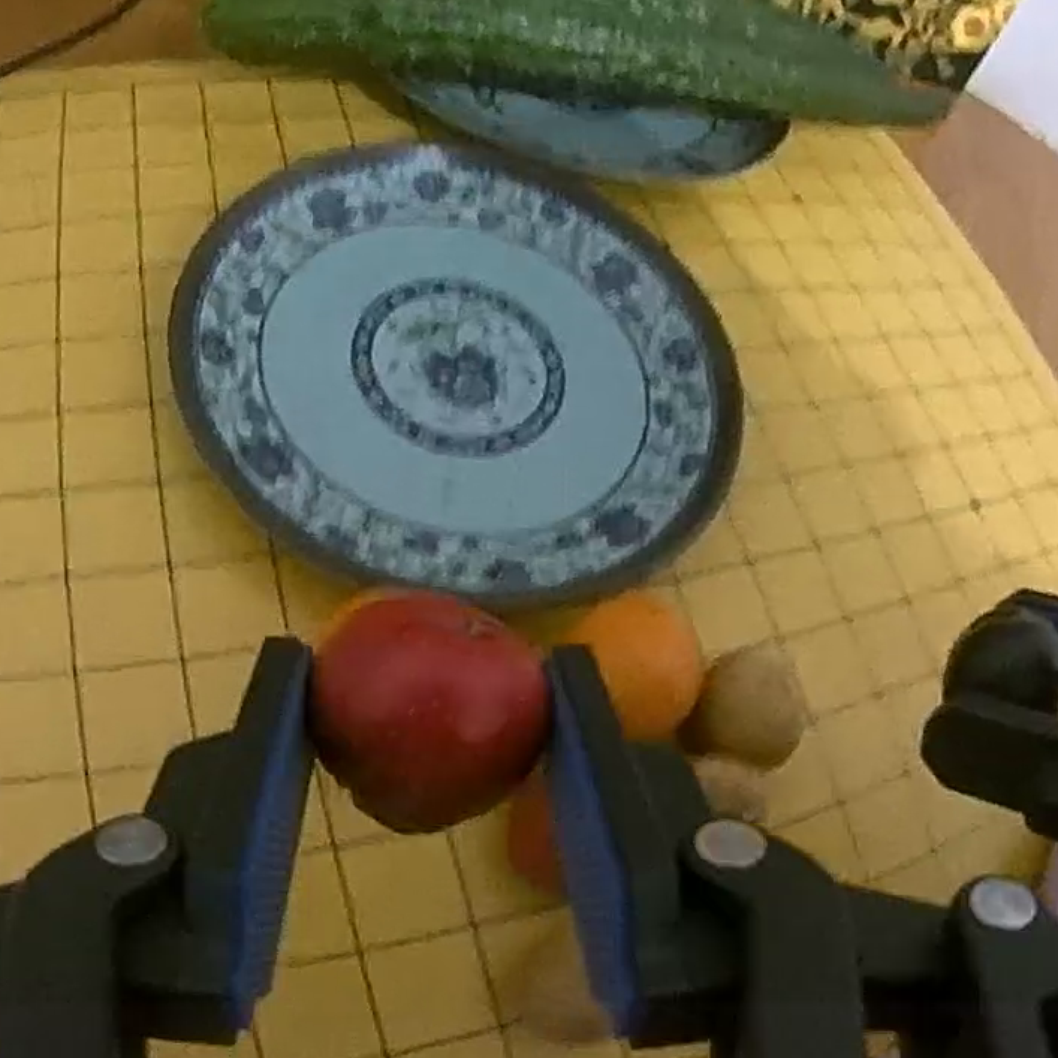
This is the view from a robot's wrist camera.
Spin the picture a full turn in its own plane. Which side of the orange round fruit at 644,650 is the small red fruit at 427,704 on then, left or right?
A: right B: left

B

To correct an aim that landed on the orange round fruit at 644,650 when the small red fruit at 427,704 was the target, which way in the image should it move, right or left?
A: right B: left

B

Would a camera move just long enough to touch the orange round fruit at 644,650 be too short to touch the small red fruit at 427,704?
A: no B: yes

A

